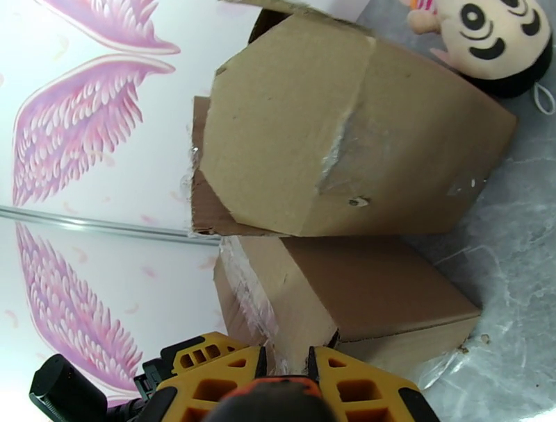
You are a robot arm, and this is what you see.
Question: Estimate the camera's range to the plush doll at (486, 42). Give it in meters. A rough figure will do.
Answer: 0.13 meters

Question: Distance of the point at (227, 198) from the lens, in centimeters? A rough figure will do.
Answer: 17 centimeters

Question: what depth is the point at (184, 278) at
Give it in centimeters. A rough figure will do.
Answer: 87 centimeters

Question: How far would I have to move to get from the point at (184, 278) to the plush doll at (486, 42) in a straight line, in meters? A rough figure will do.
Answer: 0.92 meters

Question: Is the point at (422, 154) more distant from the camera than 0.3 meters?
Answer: no

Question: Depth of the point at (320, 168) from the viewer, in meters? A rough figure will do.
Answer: 0.15 meters

